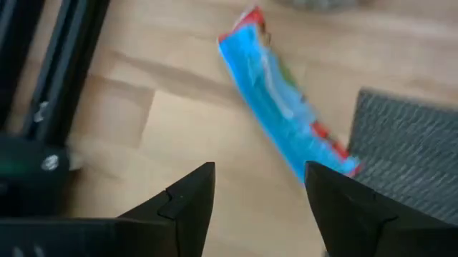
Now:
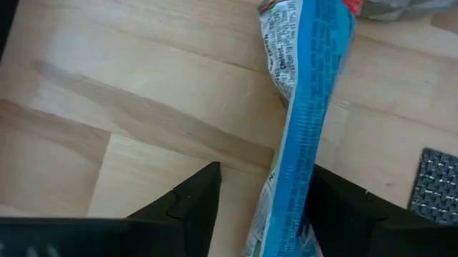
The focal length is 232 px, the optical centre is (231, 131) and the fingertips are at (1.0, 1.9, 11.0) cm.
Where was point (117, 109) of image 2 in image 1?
[160, 76]
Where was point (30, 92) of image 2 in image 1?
[110, 69]
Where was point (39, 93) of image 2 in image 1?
[115, 69]
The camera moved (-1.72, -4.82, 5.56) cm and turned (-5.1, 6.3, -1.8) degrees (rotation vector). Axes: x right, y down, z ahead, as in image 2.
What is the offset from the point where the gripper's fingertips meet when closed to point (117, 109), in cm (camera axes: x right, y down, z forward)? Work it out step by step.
Same point in image 1: (160, 76)
Lens distortion: small
Without the rotation = (160, 76) rotated by (5.1, -6.3, 1.8) degrees = (131, 48)
Shift in y = 48 - 109 = -61 px
Pixels from centre = 48 - 131 = -83 px
Depth = (focal length × move down - pixels from centre × move ahead) / shift = (232 × (-4.82) - (-83) × 5.56) / (-61) = (-1118.24 - (-461.48)) / (-61) = -656.76 / (-61) = 10.8 cm
Right of the camera = (x - centre x) × depth / focal length = (117 - 231) × 10.8 / 232 = -5.3 cm
Down from the camera = (y - centre y) × depth / focal length = (109 - 131) × 10.8 / 232 = -1.0 cm
From the fingertips = (right, down, depth) - fingertips = (-5.3, -1.0, 10.8) - (1.0, 1.9, 11.0) = (-6.3, -2.9, -0.2) cm
Would the fingertips close on that exact spot? no
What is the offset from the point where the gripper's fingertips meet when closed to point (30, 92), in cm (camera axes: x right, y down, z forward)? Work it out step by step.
Same point in image 1: (110, 69)
Lens distortion: small
Without the rotation = (110, 69) rotated by (5.1, -6.3, 1.8) degrees = (74, 36)
Shift in y = 36 - 92 = -56 px
Pixels from centre = 36 - 131 = -95 px
Depth = (focal length × move down - pixels from centre × move ahead) / shift = (232 × (-4.82) - (-95) × 5.56) / (-56) = (-1118.24 - (-528.2)) / (-56) = -590.04 / (-56) = 10.5 cm
Right of the camera = (x - centre x) × depth / focal length = (30 - 231) × 10.5 / 232 = -9.1 cm
Down from the camera = (y - centre y) × depth / focal length = (92 - 131) × 10.5 / 232 = -1.8 cm
From the fingertips = (right, down, depth) - fingertips = (-9.1, -1.8, 10.5) - (1.0, 1.9, 11.0) = (-10.1, -3.7, -0.5) cm
Would the fingertips close on that exact spot? no
